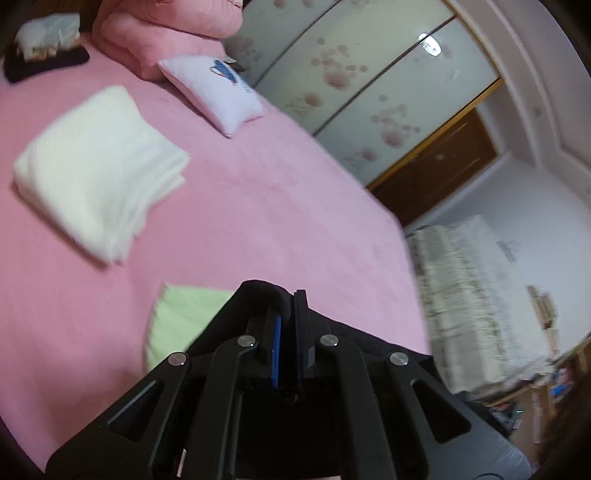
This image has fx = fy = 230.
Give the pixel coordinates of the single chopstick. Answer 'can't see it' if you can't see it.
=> can't see it
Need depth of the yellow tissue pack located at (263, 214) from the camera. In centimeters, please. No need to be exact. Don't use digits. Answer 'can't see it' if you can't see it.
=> can't see it
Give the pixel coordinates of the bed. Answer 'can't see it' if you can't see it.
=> (258, 206)
